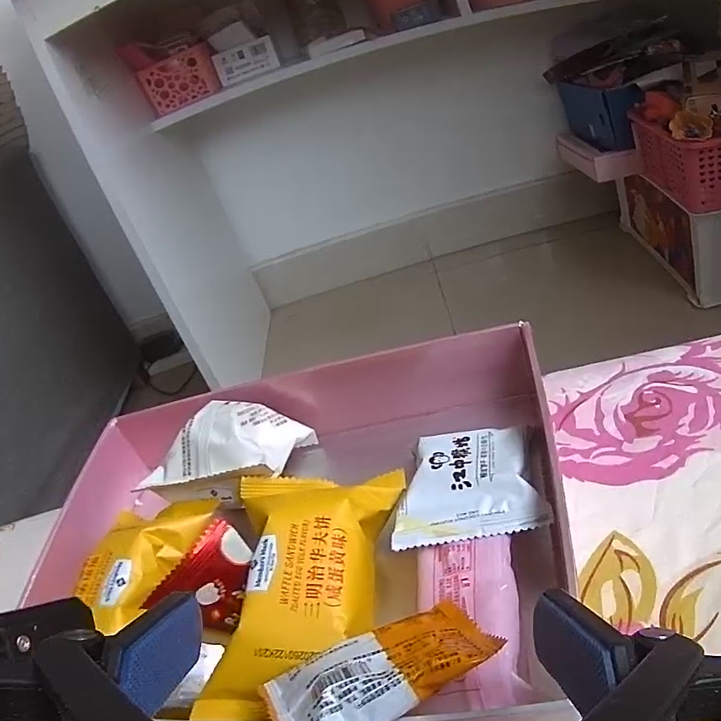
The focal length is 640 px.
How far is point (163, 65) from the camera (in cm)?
76.6
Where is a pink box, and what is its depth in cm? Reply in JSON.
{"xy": [370, 409], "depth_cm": 34.6}
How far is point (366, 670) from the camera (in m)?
0.184
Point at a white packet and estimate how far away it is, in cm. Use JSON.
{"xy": [470, 487], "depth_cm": 25.6}
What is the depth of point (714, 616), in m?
0.210
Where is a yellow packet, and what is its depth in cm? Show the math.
Position in the image: (308, 591)
Opposite edges: (247, 584), (372, 611)
Apparent span = √((372 − 247)² + (611 − 584)²) = 128 px
Physical span ≈ 4.8 cm
Distance = focal length × physical span ÷ apparent span = 640 × 4.8 ÷ 128 = 24.0 cm
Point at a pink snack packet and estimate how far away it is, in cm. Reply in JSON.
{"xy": [470, 572], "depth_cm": 22.9}
